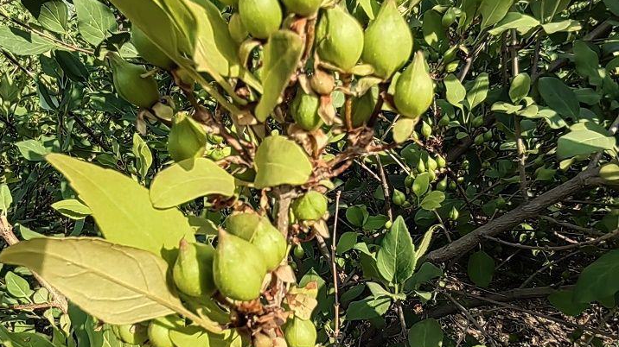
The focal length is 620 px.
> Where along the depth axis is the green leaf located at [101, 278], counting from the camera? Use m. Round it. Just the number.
0.16
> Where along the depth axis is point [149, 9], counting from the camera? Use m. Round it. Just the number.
0.16
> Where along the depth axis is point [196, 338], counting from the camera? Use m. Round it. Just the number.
0.21
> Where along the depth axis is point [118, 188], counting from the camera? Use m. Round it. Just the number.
0.17
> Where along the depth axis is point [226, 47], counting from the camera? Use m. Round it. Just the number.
0.19
